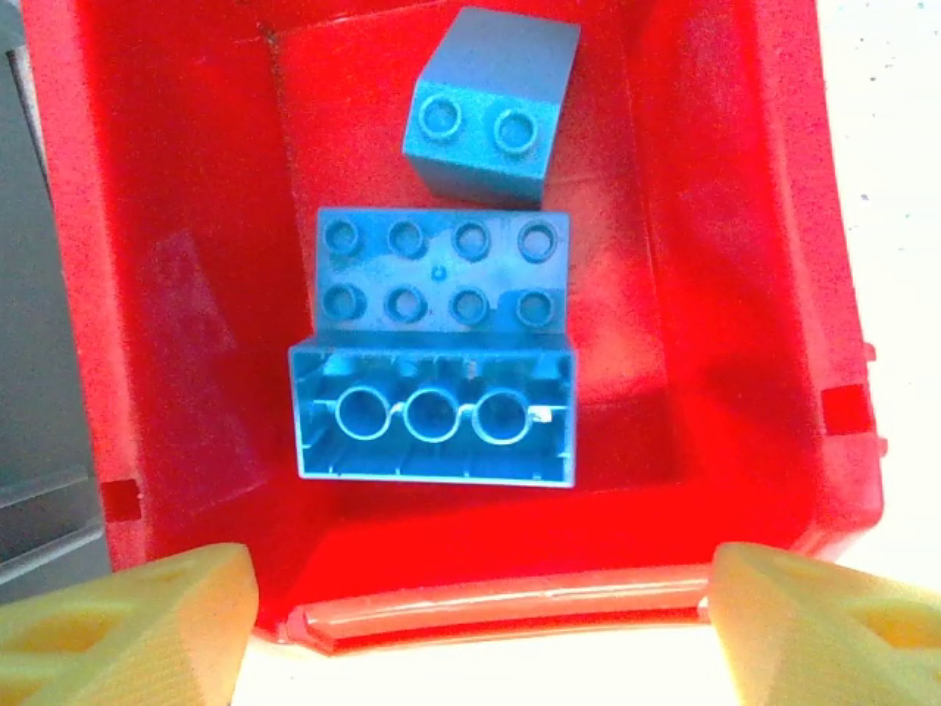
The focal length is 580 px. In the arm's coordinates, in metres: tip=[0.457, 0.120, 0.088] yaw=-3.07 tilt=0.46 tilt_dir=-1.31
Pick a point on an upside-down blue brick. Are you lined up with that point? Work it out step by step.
Upside-down blue brick: pixel (433, 414)
Going straight down, the gripper lands at: (502, 482)
Offset right in the image ≈ -0.015 m
Offset up in the image ≈ 0.021 m
Image right, in the arm's axes = (cos(yaw), sin(yaw)) = (cos(-3.07), sin(-3.07)) = (-0.997, -0.072)
Image up, in the arm's axes = (-sin(yaw), cos(yaw)) = (0.072, -0.997)
Move = offset right · image right + offset up · image up = -0.015 · (-0.997, -0.072) + 0.021 · (0.072, -0.997) = (0.016, -0.020) m
Target = tip + move = (0.457, 0.120) + (0.016, -0.020) = (0.473, 0.100) m
Distance to move = √(0.016² + (-0.020)²) = 0.026 m
Lined up (within 0.02 m)? 0.026 ≥ 0.02, so no
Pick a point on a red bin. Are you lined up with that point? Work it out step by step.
Red bin: pixel (162, 221)
Going straight down, the gripper lands at: (502, 482)
Offset right in the image ≈ -0.059 m
Offset up in the image ≈ 0.059 m
Image right, in the arm's axes = (cos(yaw), sin(yaw)) = (cos(-3.07), sin(-3.07)) = (-0.997, -0.072)
Image up, in the arm's axes = (-sin(yaw), cos(yaw)) = (0.072, -0.997)
Move = offset right · image right + offset up · image up = -0.059 · (-0.997, -0.072) + 0.059 · (0.072, -0.997) = (0.063, -0.055) m
Target = tip + move = (0.457, 0.120) + (0.063, -0.055) = (0.520, 0.065) m
Distance to move = √(0.063² + (-0.055)²) = 0.084 m
Lined up (within 0.02 m)? 0.084 ≥ 0.02, so no
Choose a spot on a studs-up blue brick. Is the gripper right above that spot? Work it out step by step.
Studs-up blue brick: pixel (441, 266)
Going straight down, the gripper lands at: (502, 482)
Offset right in the image ≈ -0.013 m
Offset up in the image ≈ 0.056 m
Image right, in the arm's axes = (cos(yaw), sin(yaw)) = (cos(-3.07), sin(-3.07)) = (-0.997, -0.072)
Image up, in the arm's axes = (-sin(yaw), cos(yaw)) = (0.072, -0.997)
Move = offset right · image right + offset up · image up = -0.013 · (-0.997, -0.072) + 0.056 · (0.072, -0.997) = (0.017, -0.055) m
Target = tip + move = (0.457, 0.120) + (0.017, -0.055) = (0.474, 0.065) m
Distance to move = √(0.017² + (-0.055)²) = 0.058 m
Lined up (within 0.02 m)? 0.058 ≥ 0.02, so no
